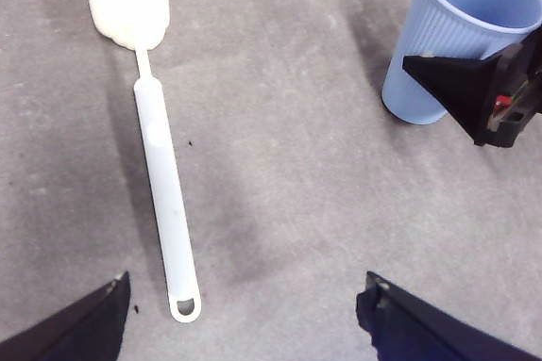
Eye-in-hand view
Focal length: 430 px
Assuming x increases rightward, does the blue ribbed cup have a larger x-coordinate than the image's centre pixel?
yes
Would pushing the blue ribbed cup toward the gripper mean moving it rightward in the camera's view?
no
